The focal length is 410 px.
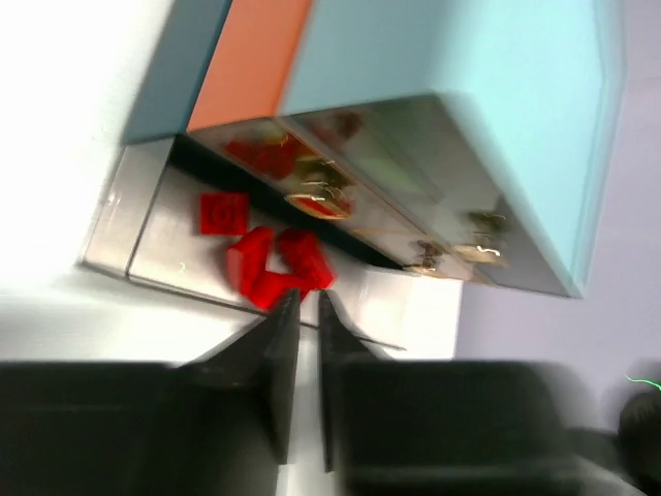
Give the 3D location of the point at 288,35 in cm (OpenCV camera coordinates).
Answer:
(-1.6, -10.4, 19.4)

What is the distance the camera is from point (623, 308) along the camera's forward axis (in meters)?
0.652

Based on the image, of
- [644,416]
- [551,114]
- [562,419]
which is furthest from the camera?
[644,416]

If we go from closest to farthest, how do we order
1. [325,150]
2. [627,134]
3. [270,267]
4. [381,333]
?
1. [325,150]
2. [270,267]
3. [381,333]
4. [627,134]

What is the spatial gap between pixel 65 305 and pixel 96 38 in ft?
0.560

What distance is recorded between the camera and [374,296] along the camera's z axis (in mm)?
532

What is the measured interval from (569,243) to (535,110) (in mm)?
144

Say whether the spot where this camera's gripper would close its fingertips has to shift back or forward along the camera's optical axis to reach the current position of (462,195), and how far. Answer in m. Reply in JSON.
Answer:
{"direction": "forward", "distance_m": 0.056}

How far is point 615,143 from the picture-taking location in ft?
2.195

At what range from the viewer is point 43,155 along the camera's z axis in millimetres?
240

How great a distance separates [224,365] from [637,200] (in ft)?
2.565

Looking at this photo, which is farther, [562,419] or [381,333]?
[381,333]

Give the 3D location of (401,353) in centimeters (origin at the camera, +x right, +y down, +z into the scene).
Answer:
(11.7, 15.2, 60.3)

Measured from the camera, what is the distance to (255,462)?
0.061 metres

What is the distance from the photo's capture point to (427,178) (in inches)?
7.72

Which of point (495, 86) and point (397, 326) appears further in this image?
point (397, 326)

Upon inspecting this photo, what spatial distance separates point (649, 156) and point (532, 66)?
621mm

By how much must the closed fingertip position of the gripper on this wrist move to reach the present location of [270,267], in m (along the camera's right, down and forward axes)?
(-0.045, -0.002, 0.236)

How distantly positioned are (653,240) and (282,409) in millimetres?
776

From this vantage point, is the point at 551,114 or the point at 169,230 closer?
the point at 551,114

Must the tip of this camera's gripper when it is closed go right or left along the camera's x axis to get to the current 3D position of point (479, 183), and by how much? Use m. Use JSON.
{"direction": "right", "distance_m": 0.078}

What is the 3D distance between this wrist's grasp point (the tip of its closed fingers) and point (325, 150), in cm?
8.3

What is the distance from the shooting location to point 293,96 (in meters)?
0.176

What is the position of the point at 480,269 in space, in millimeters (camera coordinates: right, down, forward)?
(136, 15, 347)

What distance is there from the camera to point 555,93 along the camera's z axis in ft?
0.747

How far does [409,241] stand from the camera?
1.060 feet

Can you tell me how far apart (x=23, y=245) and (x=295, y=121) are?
183 mm
